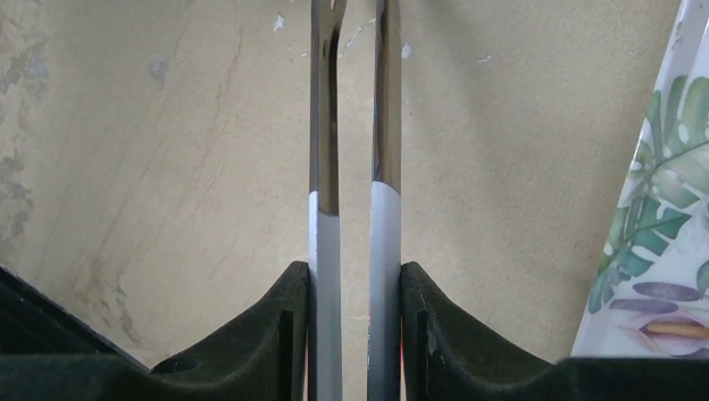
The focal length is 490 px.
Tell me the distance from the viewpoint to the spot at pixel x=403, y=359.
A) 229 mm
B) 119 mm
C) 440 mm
B)
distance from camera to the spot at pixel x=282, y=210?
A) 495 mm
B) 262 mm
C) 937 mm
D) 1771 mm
B)
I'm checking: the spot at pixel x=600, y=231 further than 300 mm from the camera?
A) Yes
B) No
B)
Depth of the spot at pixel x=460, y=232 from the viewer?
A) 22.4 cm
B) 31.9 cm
A)
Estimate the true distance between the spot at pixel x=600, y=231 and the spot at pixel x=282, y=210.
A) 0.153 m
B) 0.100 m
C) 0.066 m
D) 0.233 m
A)
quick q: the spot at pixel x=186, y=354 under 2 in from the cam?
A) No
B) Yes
A)
